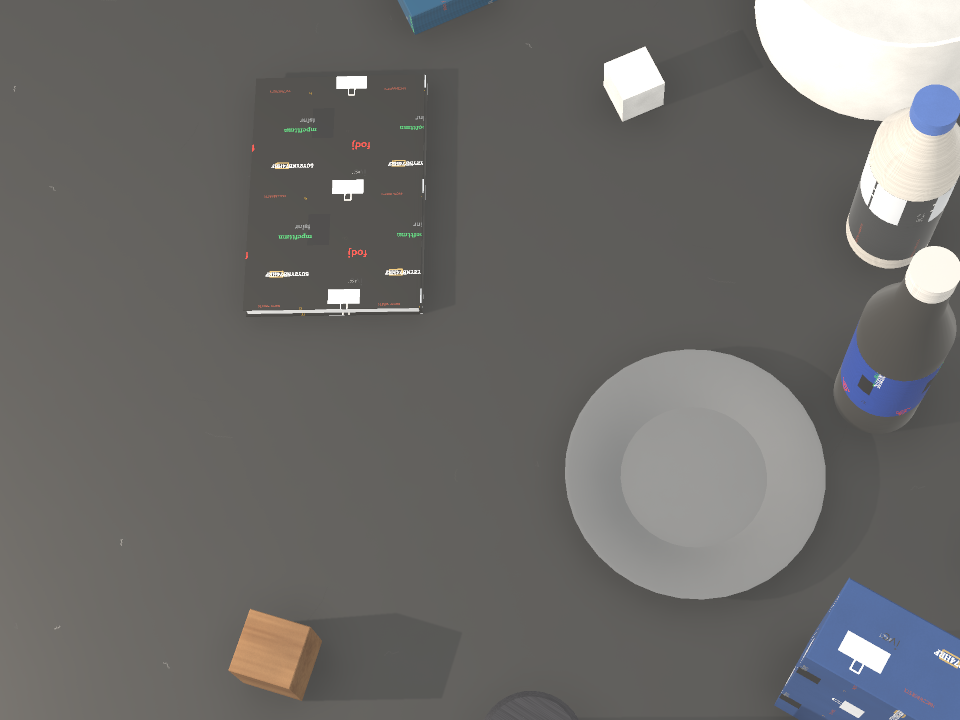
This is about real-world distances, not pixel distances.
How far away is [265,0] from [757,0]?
388 millimetres

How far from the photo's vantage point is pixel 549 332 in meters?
1.262

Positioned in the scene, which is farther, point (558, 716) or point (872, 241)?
point (872, 241)

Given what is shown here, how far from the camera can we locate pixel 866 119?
130.4cm

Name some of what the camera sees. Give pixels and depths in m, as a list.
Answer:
- bottle (907,179): 1.133 m
- plate (695,474): 1.215 m

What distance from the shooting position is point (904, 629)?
0.987 m

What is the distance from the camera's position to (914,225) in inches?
46.87

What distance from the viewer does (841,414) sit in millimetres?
1226

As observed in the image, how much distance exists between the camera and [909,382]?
111.5cm

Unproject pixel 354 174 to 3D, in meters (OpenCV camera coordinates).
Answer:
(-0.095, -0.140, 1.301)

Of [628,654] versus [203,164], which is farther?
[203,164]

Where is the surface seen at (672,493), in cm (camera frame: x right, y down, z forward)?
(13.6, 9.4, 121.2)

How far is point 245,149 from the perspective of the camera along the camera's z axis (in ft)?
4.360

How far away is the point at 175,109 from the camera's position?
1.345 meters

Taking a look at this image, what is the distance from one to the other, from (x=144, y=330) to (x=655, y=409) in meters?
0.384

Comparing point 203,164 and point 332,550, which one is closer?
point 332,550

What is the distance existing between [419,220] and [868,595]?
0.463 metres

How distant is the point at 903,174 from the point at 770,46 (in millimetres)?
222
